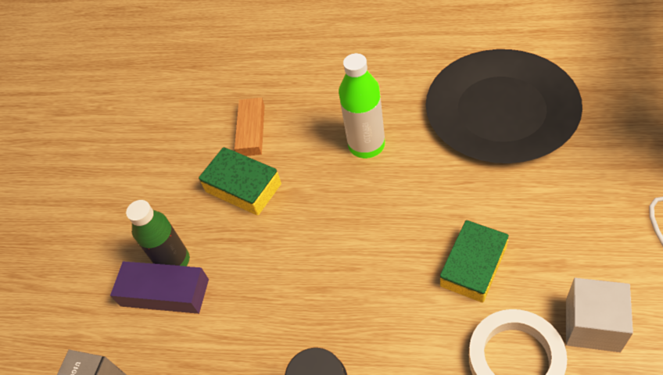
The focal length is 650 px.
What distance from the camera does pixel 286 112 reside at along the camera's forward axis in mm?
1045

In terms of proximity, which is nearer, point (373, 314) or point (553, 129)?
point (373, 314)

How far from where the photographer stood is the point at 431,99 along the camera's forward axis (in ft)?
3.28

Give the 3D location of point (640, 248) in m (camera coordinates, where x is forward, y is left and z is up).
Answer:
(0.829, -0.396, -0.079)

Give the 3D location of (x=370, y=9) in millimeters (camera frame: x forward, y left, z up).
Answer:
(1159, -69, 318)

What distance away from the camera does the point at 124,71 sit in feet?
3.78

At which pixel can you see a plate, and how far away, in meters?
(503, 105), 0.987 meters

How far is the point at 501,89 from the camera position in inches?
39.63

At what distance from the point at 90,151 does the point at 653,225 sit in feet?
2.77

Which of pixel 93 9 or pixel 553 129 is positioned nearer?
pixel 553 129

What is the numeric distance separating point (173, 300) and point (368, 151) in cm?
34.7

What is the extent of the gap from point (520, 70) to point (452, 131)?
164 mm

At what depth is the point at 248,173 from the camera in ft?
3.07

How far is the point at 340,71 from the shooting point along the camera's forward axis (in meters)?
1.08

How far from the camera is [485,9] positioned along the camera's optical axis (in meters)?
1.12

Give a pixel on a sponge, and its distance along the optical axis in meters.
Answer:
[474,261], 0.816 meters

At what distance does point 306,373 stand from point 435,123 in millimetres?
461

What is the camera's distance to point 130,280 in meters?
0.86

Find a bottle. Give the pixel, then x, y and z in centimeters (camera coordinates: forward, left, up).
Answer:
[156, 235], at (82.4, 22.2, -6.1)

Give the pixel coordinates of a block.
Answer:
[160,287]
